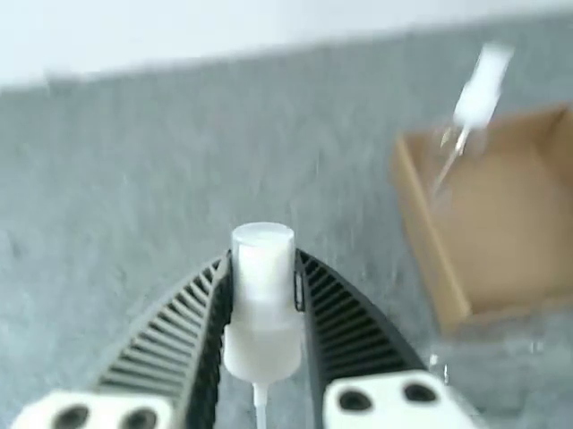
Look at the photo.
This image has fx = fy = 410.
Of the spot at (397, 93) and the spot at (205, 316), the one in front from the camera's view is the spot at (205, 316).
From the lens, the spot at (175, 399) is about 3 in away.
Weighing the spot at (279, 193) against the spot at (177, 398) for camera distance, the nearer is the spot at (177, 398).
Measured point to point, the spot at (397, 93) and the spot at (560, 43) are 8 in apart.
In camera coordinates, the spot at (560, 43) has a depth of 19 in.
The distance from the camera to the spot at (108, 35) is 17 in.
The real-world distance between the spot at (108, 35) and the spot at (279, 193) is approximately 10 in.
